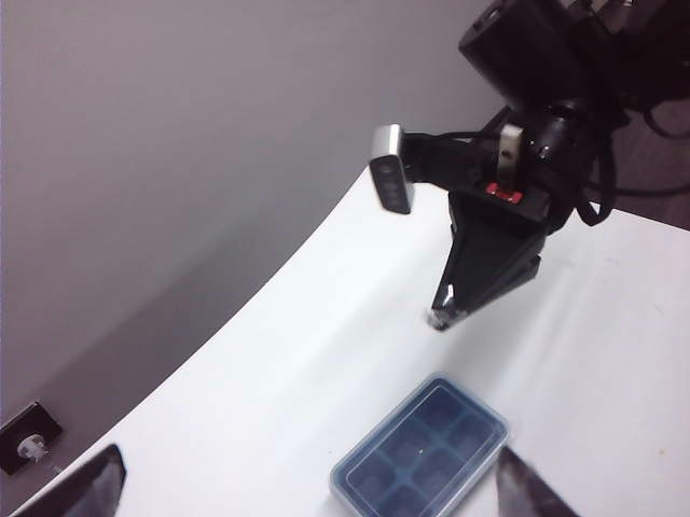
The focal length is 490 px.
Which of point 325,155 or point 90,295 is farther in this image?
point 325,155

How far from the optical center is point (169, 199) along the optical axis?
30.30 inches

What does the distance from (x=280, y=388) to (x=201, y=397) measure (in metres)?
0.06

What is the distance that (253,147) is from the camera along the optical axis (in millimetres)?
867

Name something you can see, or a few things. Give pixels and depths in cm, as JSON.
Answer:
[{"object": "dark wall socket plate", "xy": [27, 439], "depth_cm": 74.3}]

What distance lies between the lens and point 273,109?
867 mm

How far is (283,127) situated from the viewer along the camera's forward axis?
90.5cm

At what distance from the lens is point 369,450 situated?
34.8 cm

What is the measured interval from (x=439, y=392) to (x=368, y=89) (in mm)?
841

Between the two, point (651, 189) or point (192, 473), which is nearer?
point (192, 473)

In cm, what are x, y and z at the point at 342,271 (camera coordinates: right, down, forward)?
(-1.2, 1.2, 49.0)

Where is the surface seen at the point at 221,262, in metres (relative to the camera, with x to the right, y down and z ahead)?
(-0.248, 0.005, 0.917)

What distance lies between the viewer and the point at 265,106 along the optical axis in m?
0.85

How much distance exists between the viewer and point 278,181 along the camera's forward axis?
952 mm

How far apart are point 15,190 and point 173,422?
39.1 cm

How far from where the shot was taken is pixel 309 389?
1.297 feet

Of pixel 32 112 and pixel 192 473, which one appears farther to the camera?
pixel 32 112

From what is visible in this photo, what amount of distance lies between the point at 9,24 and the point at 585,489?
2.233ft
